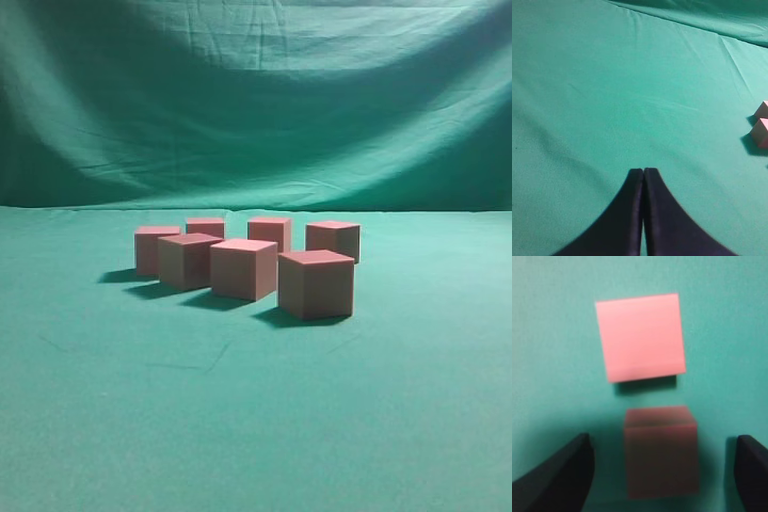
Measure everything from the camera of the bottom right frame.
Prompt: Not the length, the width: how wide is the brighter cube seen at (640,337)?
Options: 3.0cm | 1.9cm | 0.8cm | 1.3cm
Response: 3.0cm

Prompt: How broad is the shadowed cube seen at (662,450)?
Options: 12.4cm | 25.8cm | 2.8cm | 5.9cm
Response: 2.8cm

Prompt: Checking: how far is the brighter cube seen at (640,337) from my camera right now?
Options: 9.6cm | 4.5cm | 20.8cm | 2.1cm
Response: 9.6cm

